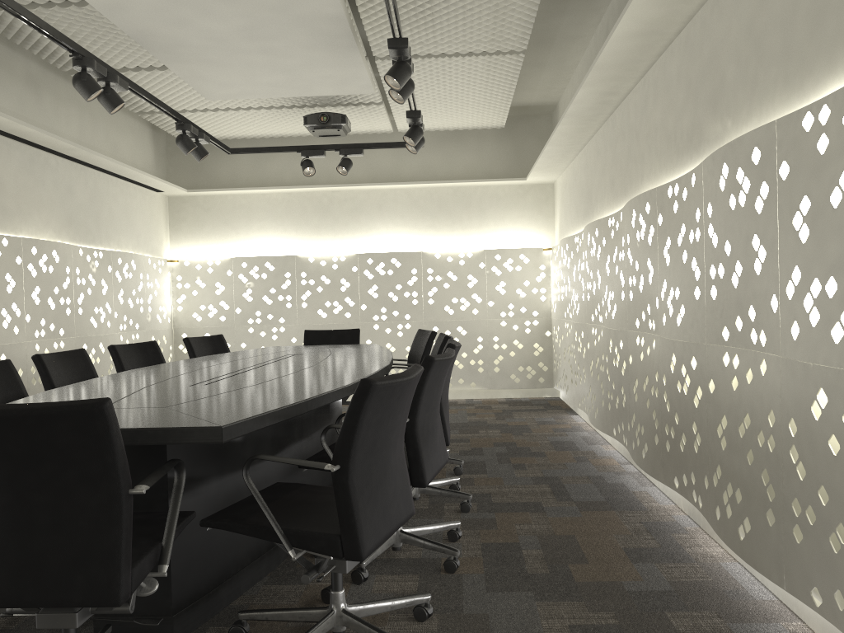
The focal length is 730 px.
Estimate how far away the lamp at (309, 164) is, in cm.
533.9
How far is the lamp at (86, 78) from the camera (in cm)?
330.0
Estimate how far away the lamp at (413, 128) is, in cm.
439.3
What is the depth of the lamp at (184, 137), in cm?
450.5
